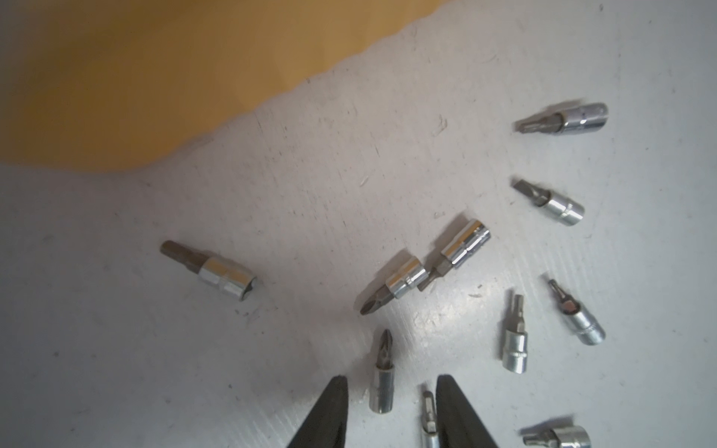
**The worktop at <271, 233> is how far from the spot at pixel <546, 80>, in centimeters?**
Around 14.5 centimeters.

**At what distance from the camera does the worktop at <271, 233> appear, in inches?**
Around 4.2 inches.

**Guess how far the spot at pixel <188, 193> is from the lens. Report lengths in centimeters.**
Around 10.0 centimeters.

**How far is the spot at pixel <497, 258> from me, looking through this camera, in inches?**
Around 4.8 inches.

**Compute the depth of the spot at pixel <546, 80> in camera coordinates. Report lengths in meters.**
Around 0.121 meters.

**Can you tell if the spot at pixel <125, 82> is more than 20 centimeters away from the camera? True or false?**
False.

